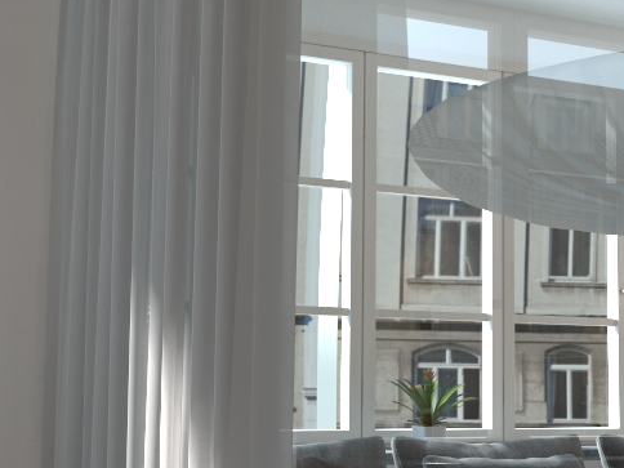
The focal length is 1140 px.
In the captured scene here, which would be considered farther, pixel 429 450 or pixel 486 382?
pixel 429 450

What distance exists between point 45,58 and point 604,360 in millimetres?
2553

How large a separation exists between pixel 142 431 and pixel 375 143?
0.88m

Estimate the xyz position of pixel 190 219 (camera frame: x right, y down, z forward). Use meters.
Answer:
(-0.23, -0.03, 2.13)

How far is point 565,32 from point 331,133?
59 cm

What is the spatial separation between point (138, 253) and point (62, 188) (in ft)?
3.00

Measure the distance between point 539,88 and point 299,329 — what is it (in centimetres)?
69

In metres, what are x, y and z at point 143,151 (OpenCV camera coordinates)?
(-0.33, -0.16, 2.28)

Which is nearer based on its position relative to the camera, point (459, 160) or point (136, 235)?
point (459, 160)

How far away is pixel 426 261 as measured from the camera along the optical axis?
1448 mm

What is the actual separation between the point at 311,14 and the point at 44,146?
5.45ft

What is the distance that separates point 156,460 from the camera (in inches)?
83.2

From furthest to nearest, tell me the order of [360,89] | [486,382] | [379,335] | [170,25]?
1. [170,25]
2. [360,89]
3. [379,335]
4. [486,382]

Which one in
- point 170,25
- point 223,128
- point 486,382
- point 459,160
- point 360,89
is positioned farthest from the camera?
point 170,25

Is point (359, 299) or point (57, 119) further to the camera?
point (57, 119)

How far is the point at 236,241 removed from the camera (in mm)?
1791

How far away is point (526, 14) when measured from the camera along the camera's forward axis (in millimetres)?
1278

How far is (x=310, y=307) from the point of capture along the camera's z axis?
5.82ft

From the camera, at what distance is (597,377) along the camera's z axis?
1117mm

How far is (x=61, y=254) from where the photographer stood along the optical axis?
10.1 feet

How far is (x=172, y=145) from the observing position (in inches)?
82.2

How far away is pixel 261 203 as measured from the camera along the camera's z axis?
65.5 inches

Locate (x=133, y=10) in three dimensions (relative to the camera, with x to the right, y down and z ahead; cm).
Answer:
(-38, -47, 246)
